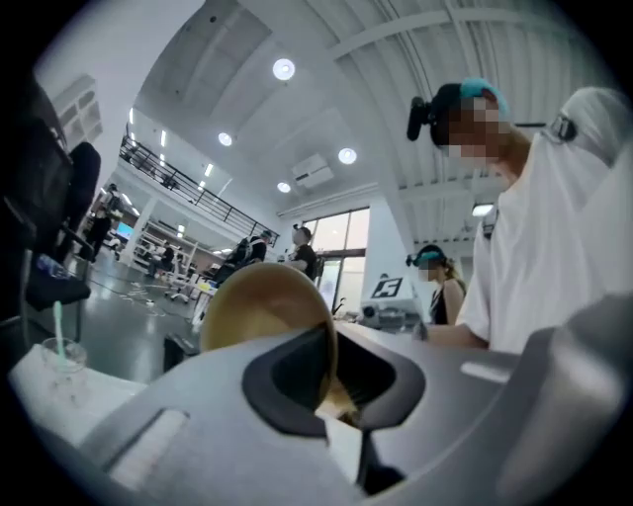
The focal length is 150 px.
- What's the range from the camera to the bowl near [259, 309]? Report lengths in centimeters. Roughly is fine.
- 13cm.
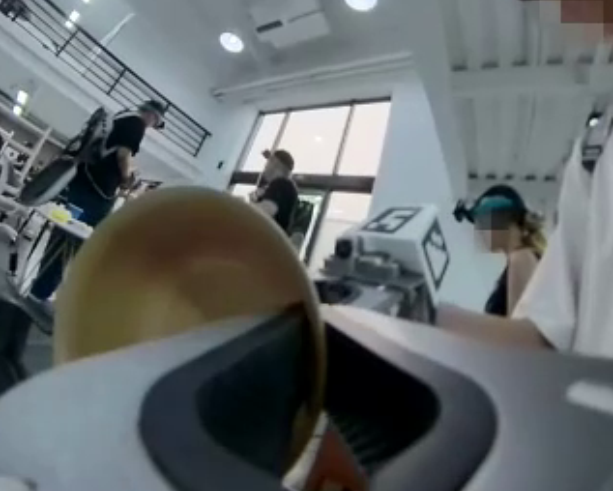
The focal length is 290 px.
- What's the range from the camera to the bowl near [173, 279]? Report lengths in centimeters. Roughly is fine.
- 14cm.
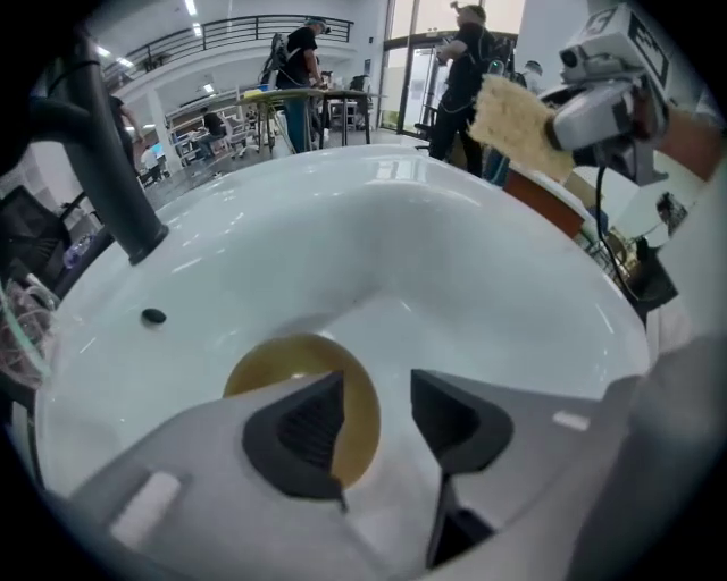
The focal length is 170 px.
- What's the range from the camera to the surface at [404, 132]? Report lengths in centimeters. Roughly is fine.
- 339cm.
